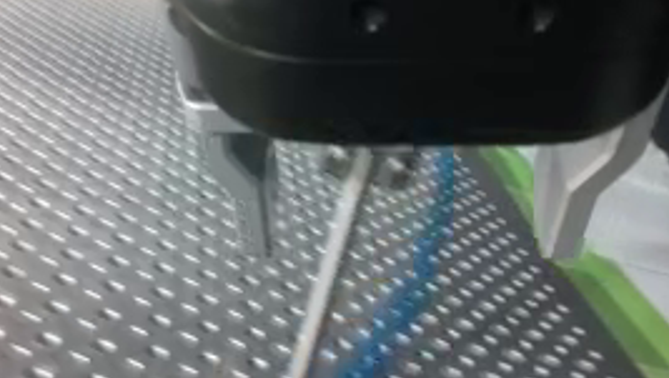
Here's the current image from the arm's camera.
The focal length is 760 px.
For point (174, 206) versus point (321, 324), the deeper object is point (174, 206).
Between point (48, 73) and point (662, 346), the more distant from the lens is point (48, 73).
The estimated distance from point (48, 73) to point (434, 214) is 0.28 meters.
Of point (472, 304) and point (91, 36), the one in front from the camera's view is point (472, 304).
The distance between the lens and point (434, 214) is 0.49 meters.
The real-world distance between point (91, 36) and point (174, 206) is approximately 0.27 meters.
Straight-line distance, point (472, 304) to point (662, 346): 0.11 meters.
